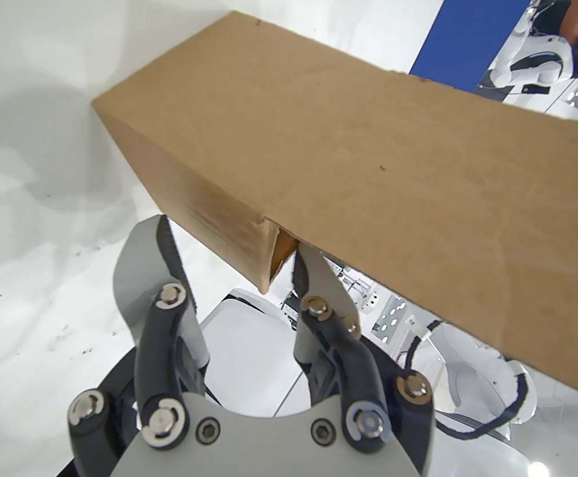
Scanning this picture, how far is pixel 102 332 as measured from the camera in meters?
0.17

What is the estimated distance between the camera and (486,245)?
7.7 cm

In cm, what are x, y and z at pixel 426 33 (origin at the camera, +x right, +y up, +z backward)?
(22.5, 33.5, -44.7)

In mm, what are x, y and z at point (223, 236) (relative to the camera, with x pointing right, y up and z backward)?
(-27, 1, -111)

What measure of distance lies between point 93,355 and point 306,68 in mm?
225

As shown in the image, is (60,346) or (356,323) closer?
(356,323)

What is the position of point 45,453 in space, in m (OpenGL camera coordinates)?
(-0.206, -0.183, -0.192)

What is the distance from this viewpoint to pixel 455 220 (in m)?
0.08

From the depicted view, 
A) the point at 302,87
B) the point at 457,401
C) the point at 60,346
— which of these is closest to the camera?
the point at 302,87

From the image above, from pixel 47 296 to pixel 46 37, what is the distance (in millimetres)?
112

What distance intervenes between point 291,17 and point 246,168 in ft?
0.44

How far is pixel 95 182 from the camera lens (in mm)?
109

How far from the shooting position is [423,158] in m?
0.09

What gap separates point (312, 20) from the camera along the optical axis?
17.6 cm

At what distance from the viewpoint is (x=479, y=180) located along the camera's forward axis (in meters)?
0.09

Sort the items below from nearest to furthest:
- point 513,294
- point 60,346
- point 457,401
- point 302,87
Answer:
point 513,294 < point 302,87 < point 60,346 < point 457,401

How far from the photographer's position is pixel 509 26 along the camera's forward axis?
2.194 feet

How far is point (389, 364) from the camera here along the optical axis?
8.2cm

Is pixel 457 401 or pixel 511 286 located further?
pixel 457 401

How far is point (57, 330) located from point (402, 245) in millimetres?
179

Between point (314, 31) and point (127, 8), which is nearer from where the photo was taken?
point (127, 8)

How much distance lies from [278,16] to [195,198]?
0.404 feet

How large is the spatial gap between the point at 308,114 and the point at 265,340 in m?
0.45
